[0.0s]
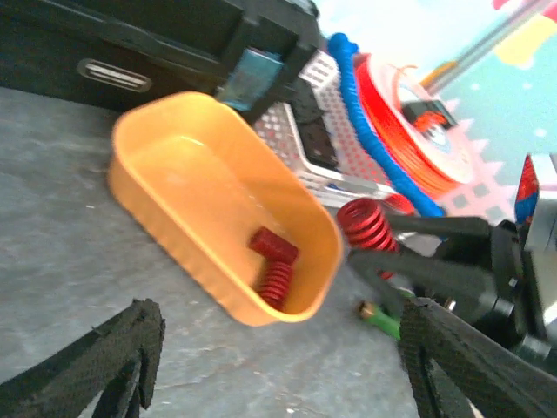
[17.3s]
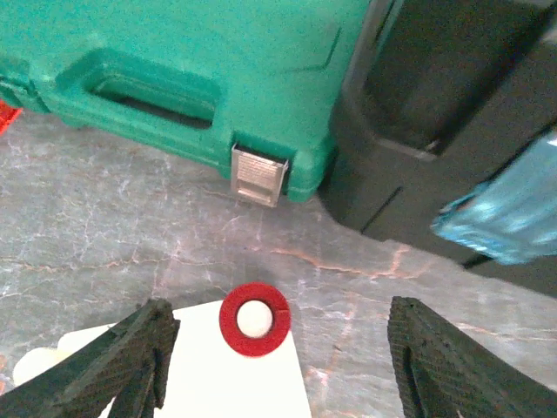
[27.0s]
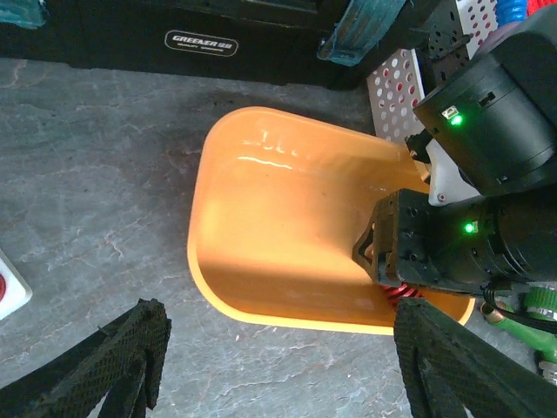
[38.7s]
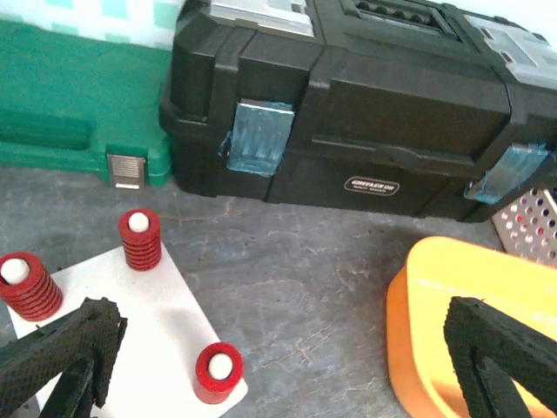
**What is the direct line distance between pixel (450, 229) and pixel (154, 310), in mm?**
357 millimeters

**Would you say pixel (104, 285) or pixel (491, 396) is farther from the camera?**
pixel (104, 285)

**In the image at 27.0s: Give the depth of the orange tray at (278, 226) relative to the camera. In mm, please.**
316 millimeters

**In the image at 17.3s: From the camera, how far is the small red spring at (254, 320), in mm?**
135 millimeters

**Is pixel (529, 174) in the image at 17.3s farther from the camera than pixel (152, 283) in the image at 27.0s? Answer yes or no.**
no

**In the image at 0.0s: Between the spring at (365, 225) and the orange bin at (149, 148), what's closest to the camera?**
the spring

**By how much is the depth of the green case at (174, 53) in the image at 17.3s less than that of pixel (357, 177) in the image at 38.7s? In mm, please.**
141 millimeters

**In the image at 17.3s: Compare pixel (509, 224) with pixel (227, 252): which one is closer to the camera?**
pixel (509, 224)

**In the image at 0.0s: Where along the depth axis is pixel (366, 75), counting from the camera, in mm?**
600 millimeters

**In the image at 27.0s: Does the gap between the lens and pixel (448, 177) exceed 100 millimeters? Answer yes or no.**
yes

